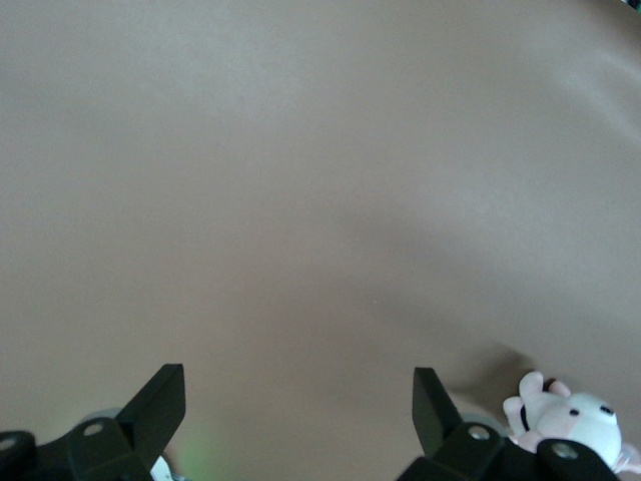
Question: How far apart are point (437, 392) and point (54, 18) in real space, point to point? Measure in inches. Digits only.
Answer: 24.6

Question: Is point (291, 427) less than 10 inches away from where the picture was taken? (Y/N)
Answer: N

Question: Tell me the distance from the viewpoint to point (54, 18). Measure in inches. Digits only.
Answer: 19.3

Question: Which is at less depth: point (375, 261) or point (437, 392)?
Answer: point (437, 392)

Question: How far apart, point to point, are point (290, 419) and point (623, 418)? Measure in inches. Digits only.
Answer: 22.5

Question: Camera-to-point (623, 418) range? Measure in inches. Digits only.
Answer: 26.1

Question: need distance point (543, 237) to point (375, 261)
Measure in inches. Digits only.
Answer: 10.0

